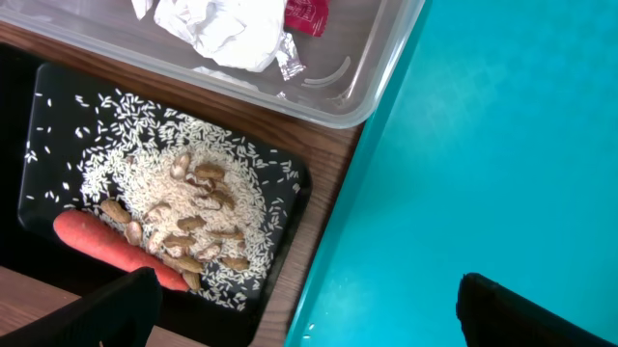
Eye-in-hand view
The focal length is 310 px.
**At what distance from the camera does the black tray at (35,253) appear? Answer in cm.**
Around 29.9 centimetres.

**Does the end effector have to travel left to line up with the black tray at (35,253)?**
Yes

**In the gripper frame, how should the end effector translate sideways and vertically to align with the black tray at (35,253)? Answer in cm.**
Left by 26.5 centimetres; down by 12.8 centimetres.

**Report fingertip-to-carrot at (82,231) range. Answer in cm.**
Approximately 27.4 centimetres.

